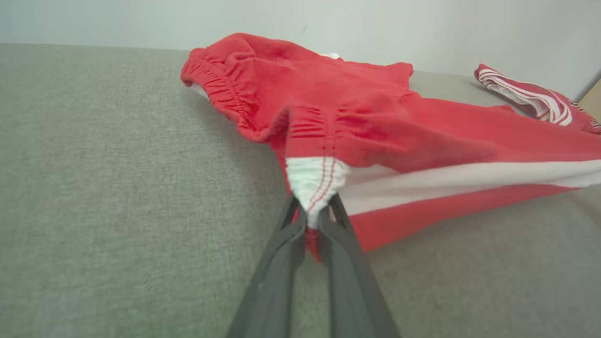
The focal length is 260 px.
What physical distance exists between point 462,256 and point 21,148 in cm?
27.7

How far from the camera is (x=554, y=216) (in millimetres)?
215

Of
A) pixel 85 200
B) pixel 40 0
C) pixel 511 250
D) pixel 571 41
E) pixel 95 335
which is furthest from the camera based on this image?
pixel 571 41

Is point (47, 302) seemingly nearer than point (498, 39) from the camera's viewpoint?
Yes

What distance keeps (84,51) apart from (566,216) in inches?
19.00

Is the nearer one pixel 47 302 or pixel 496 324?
pixel 47 302

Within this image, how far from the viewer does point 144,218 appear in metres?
0.13

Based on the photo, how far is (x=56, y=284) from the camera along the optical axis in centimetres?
10.5

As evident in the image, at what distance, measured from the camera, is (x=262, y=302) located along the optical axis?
2.38 inches

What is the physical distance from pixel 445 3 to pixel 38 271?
75.5 centimetres

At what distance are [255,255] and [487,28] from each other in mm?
824

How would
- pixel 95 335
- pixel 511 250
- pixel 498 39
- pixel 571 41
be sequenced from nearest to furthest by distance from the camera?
pixel 95 335 < pixel 511 250 < pixel 498 39 < pixel 571 41

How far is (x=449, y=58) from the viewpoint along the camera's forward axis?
2.198ft

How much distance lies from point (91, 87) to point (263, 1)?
35.7 centimetres

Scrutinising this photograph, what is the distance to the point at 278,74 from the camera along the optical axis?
0.634ft

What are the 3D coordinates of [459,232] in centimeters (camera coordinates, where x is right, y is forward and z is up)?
(11.2, 17.4, -4.5)

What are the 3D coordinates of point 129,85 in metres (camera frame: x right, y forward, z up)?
(-0.140, 0.217, 0.069)

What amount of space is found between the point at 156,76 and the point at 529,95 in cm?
50.8

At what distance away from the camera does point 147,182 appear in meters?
0.15

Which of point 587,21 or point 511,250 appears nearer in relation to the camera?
point 511,250

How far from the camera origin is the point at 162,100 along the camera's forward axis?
0.21m

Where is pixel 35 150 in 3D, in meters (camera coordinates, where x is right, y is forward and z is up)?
(-0.154, 0.149, 0.011)

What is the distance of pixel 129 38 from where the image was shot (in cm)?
43.4
